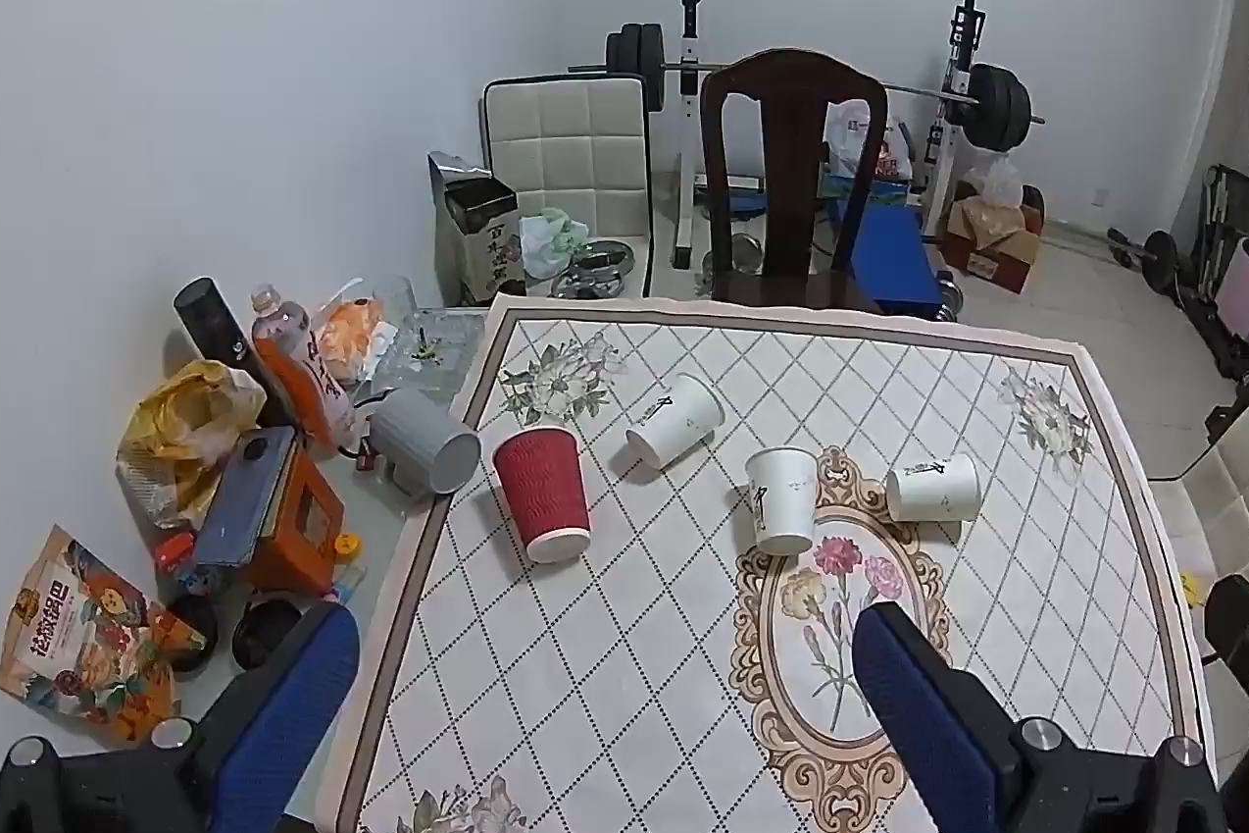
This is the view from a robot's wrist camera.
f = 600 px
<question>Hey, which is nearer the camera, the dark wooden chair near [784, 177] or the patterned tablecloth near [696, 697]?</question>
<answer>patterned tablecloth</answer>
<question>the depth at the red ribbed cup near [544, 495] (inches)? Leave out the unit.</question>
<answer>22.1</answer>
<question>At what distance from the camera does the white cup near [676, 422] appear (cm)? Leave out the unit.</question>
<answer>62.2</answer>
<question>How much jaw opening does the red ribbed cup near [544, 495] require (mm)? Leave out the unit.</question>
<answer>79</answer>
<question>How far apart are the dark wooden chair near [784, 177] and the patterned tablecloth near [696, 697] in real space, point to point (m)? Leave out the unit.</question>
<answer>1.162</answer>
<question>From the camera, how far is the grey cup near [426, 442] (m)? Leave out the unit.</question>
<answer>0.606</answer>
